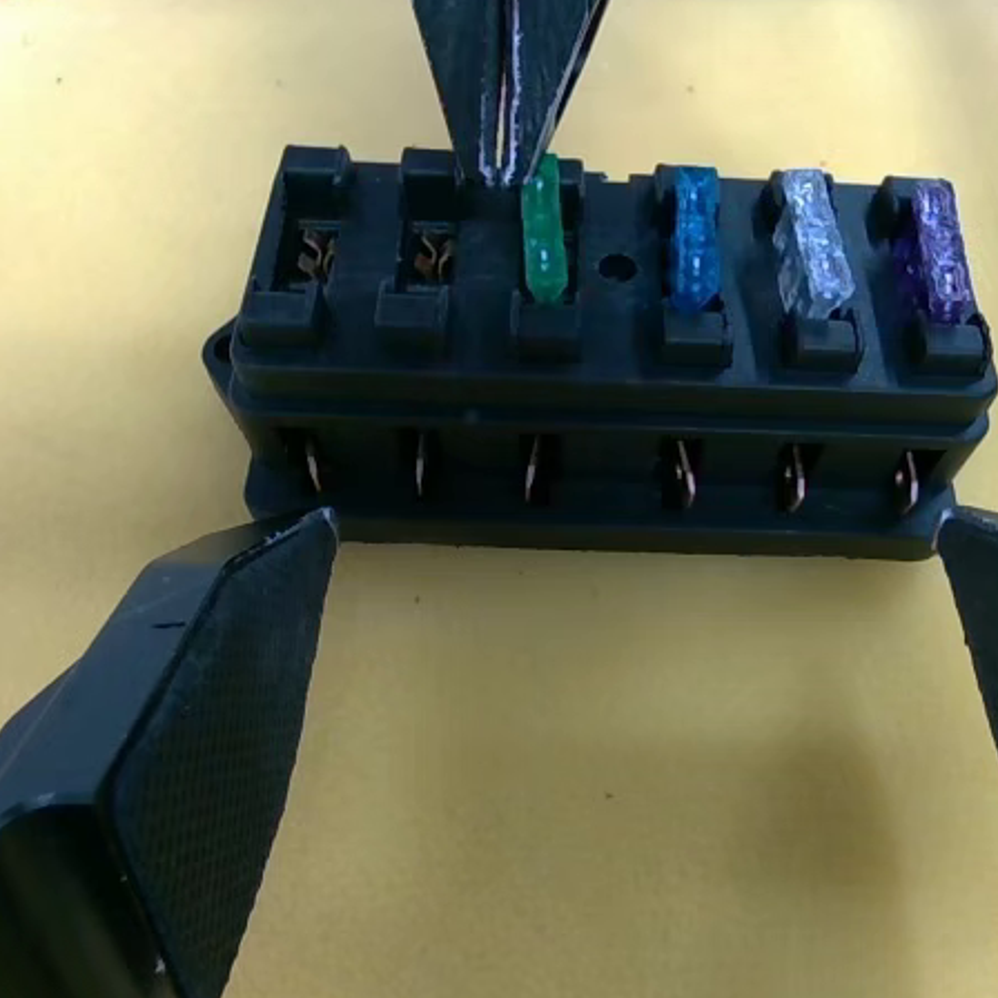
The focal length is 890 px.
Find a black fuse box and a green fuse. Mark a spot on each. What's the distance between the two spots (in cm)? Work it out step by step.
Black fuse box: pixel (388, 368), depth ≈ 9.8 cm
Green fuse: pixel (546, 268), depth ≈ 10.2 cm
Gap in the image plane ≈ 2.1 cm
Depth gap = 10.2 - 9.8 = 0.4 cm
Total distance = √(gap in the image plane² + depth gap²) = √(2.1² + 0.4²) = 2.1 cm
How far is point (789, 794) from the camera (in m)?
0.10
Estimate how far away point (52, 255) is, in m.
0.14
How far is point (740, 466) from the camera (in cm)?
11.0
